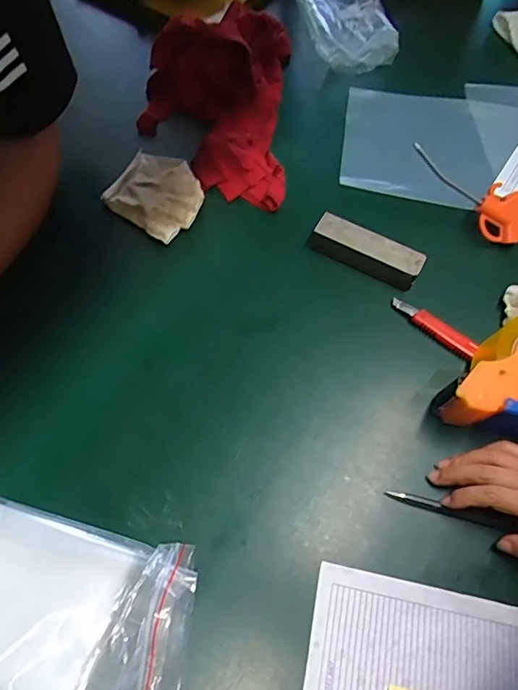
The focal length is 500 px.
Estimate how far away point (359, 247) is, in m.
0.521
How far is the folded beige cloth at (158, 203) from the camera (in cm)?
57.5
